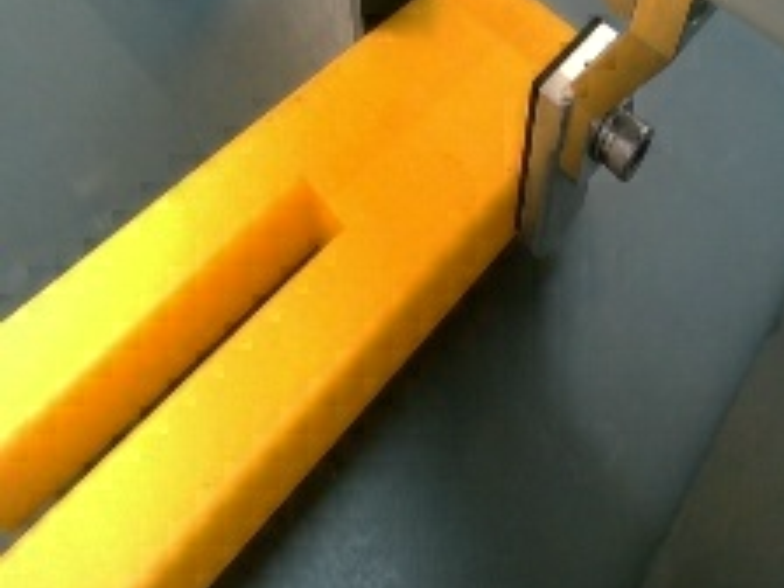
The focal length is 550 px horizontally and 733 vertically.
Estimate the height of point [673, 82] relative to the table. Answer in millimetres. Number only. 0
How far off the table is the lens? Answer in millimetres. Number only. 126
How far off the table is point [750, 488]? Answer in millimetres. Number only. 18
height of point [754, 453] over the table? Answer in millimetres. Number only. 16
